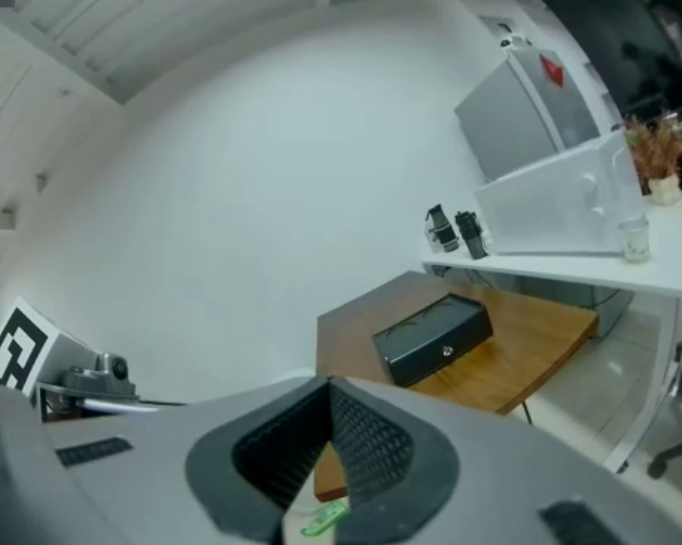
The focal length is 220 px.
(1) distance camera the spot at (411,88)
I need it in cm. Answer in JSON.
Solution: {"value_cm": 117.0}
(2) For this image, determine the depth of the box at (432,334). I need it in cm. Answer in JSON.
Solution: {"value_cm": 44.3}
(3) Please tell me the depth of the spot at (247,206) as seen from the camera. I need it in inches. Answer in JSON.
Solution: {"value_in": 45.3}
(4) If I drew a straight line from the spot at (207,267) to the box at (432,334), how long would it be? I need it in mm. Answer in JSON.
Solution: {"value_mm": 1192}
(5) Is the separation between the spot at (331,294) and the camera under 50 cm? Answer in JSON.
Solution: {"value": false}
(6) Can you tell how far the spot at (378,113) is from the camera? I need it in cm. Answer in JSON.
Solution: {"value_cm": 116.8}
